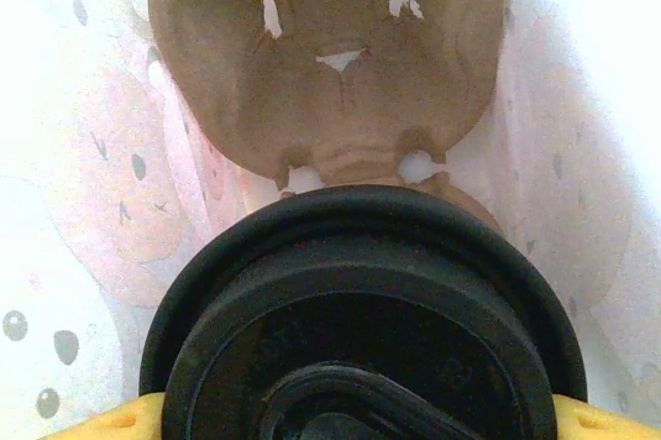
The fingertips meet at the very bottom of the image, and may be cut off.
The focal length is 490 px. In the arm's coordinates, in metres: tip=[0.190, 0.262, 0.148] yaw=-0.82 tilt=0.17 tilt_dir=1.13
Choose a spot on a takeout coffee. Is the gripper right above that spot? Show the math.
Takeout coffee: at (355, 349)
Where the gripper would land: (358, 426)
Error right in the picture ≈ 0.000 m
Error up in the picture ≈ 0.021 m
Picture right, in the arm's axes = (cos(yaw), sin(yaw)) = (cos(-0.82), sin(-0.82)) = (0.682, -0.731)
Picture up, in the arm's axes = (-sin(yaw), cos(yaw)) = (0.731, 0.682)
Move = error right × picture right + error up × picture up = 0.000 × (0.682, -0.731) + 0.021 × (0.731, 0.682) = (0.015, 0.014) m
Goal = tip + move = (0.190, 0.262) + (0.015, 0.014) = (0.205, 0.276) m
Length of the move = √(0.015² + 0.014²) = 0.021 m
Lined up (within 0.02 m)? 0.021 ≥ 0.02, so no
